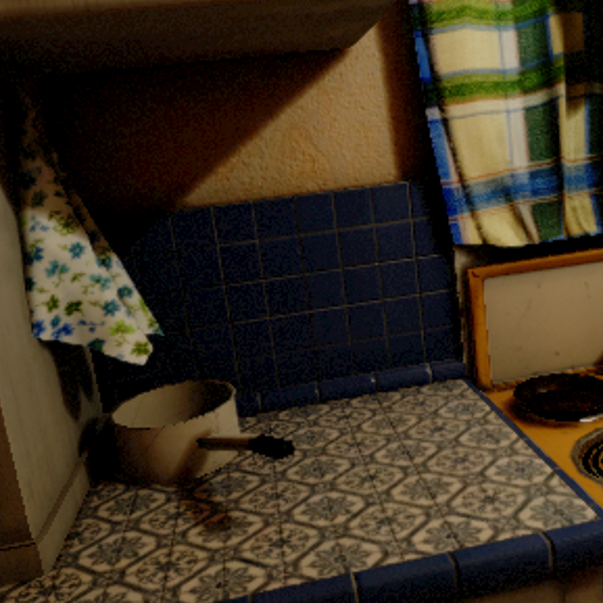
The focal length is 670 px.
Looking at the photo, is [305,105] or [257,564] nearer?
[257,564]

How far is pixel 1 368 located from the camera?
3.10 feet

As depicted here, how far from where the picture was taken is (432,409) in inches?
52.2

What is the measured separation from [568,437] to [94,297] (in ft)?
2.87

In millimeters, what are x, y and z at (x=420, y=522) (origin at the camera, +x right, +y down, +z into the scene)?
(173, 313, 949)

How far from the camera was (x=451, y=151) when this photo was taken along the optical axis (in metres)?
1.34

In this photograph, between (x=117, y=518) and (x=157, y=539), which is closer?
(x=157, y=539)

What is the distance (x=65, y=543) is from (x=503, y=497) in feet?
2.16

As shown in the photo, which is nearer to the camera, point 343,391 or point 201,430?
point 201,430

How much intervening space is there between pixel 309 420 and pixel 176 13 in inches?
31.8

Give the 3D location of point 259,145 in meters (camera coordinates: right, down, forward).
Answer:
(-0.08, -0.33, 1.38)

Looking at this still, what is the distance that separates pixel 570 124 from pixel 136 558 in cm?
118

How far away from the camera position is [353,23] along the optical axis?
108 centimetres

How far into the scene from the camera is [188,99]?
1.35 meters

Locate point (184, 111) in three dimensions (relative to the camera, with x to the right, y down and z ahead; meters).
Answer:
(-0.23, -0.38, 1.36)

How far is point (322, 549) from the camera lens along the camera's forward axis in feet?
3.04

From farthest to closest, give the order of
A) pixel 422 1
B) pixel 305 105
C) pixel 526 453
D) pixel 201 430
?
pixel 305 105, pixel 422 1, pixel 201 430, pixel 526 453

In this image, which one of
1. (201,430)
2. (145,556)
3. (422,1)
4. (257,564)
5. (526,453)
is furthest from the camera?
(422,1)

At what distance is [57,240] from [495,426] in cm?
82

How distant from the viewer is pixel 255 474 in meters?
1.18

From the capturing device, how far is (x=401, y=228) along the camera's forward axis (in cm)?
141

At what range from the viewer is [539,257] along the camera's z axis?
1428 millimetres

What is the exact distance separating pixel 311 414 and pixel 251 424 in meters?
0.13
